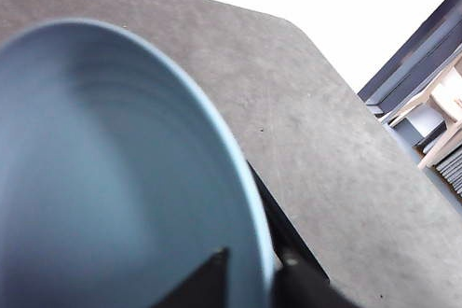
### So is the blue plate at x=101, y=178 left of the fingers, or right of them? Format: JSON
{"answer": "left"}

### Along the gripper's axis, how far is the blue plate ahead of the jaws in inches? Format: JSON
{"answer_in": 1.5}

### Based on the wrist camera, what up or down move of the end effector aligns it with the blue plate in inches? Format: JSON Count down as positive.
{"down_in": -0.6}

